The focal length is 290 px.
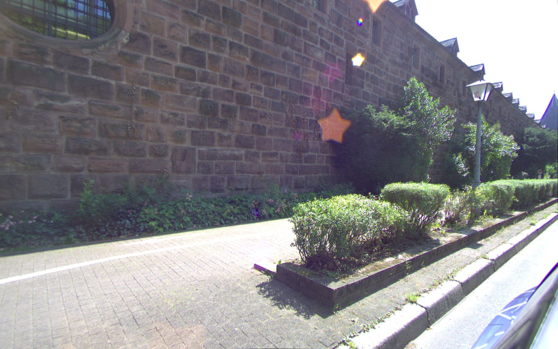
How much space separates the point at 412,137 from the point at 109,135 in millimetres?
10390

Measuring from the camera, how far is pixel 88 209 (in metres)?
5.16

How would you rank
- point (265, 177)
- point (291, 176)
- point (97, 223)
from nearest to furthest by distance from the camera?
point (97, 223) < point (265, 177) < point (291, 176)

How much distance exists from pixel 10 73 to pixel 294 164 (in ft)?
24.2

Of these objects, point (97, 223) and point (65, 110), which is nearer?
point (97, 223)

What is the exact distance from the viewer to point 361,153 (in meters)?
11.1

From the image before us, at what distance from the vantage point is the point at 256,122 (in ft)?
29.1

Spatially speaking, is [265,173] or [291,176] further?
[291,176]

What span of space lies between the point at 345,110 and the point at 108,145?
8.41 meters

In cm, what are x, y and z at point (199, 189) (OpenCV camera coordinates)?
(-195, 46, 744)

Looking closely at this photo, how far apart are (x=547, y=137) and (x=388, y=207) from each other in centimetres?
4158

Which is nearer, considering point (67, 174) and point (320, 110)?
point (67, 174)

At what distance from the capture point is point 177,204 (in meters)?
6.14

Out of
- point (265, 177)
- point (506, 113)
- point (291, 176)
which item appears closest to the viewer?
point (265, 177)

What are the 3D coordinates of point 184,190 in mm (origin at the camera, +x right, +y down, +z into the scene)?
(-2326, 462, 7387)

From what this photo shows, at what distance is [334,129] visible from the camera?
10.9m

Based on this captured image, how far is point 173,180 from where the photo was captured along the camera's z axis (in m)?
7.21

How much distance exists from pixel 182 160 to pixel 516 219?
865 cm

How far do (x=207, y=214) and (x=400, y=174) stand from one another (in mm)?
8302

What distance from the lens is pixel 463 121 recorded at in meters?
21.5

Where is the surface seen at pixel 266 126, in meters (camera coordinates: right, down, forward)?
(-0.28, -1.35, 9.09)

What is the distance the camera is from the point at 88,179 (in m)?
5.99

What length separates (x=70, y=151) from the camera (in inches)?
228
